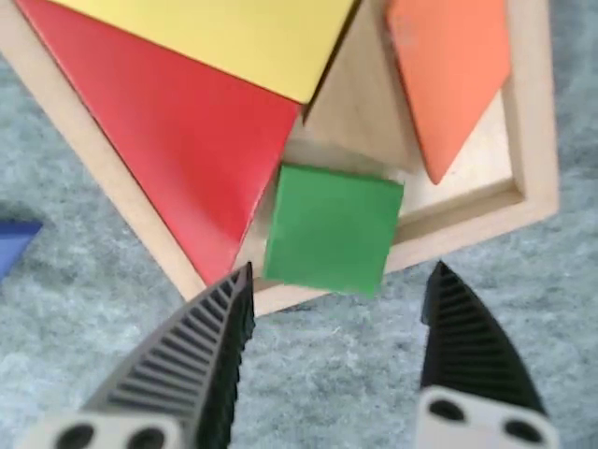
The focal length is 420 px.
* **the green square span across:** 3.4 centimeters
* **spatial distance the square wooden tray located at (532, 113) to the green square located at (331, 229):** 6.0 centimeters
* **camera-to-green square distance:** 11.8 centimeters
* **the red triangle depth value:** 10.8 centimeters
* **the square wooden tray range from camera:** 11.2 centimeters
